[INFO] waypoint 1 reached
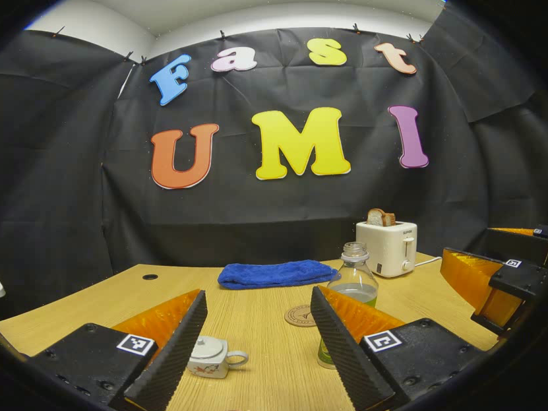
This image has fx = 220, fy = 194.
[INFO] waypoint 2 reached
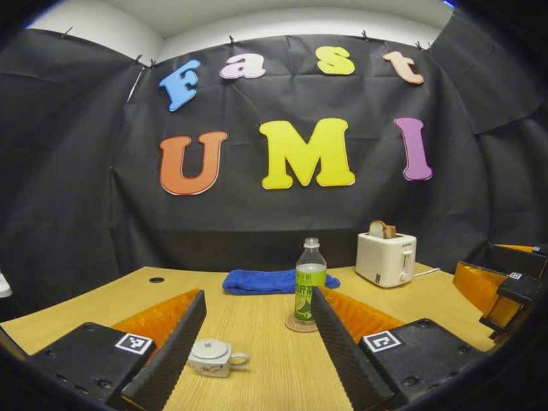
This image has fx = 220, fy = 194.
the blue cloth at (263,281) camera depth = 22.8 inches
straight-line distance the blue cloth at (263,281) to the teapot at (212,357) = 15.8 inches
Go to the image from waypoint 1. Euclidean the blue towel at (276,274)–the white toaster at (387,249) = 11.9 inches
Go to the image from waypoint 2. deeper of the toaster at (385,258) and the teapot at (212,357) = The toaster
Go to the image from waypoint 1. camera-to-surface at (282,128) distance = 28.2 inches
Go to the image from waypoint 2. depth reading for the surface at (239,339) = 12.2 inches
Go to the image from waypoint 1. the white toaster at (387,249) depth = 17.9 inches
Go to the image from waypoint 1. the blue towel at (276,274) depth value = 21.6 inches
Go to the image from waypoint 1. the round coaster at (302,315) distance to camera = 13.7 inches
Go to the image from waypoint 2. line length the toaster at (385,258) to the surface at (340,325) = 18.3 inches
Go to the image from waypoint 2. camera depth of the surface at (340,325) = 3.6 inches
